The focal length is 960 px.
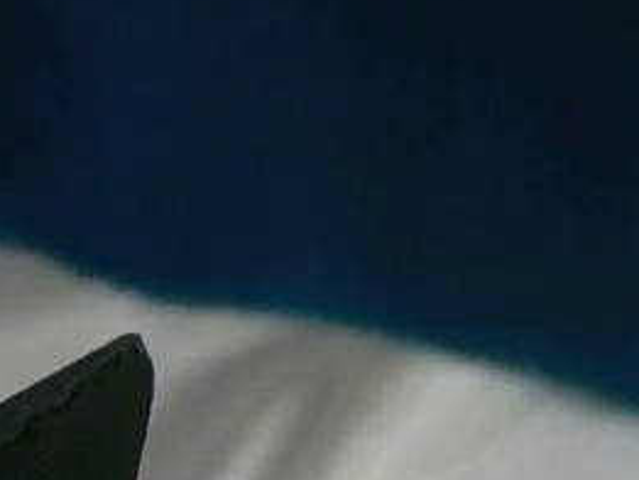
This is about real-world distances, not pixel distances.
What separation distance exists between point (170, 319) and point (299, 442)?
0.044m

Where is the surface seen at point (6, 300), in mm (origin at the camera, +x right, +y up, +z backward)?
(-53, -10, -175)

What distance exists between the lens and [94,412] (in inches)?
5.13

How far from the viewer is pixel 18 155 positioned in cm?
16.3

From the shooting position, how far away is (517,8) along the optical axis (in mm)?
169

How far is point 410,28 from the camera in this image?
166mm

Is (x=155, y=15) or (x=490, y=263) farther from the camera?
(x=490, y=263)

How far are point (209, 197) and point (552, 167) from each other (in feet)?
0.220

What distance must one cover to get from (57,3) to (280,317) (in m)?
0.072

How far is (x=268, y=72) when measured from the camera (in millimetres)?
165

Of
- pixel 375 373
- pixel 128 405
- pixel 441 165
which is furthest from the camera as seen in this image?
pixel 375 373

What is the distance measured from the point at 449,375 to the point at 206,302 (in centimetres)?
5.9

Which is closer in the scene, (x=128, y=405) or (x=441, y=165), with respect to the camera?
(x=128, y=405)

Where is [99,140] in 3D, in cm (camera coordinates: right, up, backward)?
(-3.5, 1.6, -16.4)

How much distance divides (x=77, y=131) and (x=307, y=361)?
0.067m

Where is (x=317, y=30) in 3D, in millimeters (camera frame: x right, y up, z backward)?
(0, 35, -163)

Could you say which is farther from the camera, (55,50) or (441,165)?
(441,165)

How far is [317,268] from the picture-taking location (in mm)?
187

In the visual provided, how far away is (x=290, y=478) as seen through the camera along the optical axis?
0.215 m

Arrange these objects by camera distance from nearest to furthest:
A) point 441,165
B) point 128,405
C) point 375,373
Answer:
point 128,405, point 441,165, point 375,373

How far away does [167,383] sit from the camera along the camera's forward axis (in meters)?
0.193

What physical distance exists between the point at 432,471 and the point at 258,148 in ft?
0.315

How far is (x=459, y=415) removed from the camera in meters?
0.218
